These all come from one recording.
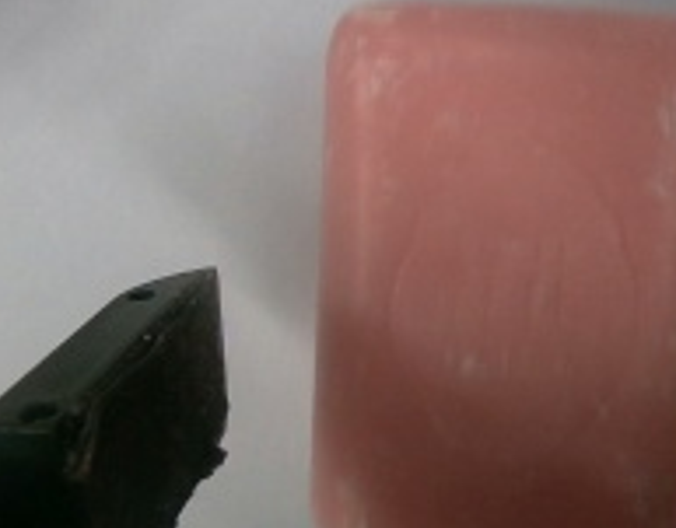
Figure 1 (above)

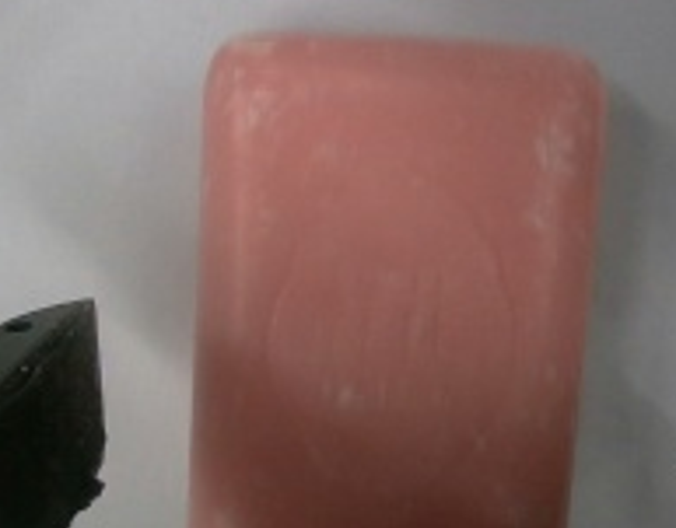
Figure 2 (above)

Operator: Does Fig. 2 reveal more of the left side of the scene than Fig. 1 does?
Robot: No.
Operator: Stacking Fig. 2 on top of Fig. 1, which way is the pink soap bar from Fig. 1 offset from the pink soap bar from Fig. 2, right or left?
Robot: Right.
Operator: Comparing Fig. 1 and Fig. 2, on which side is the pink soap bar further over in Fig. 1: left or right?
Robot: Right.
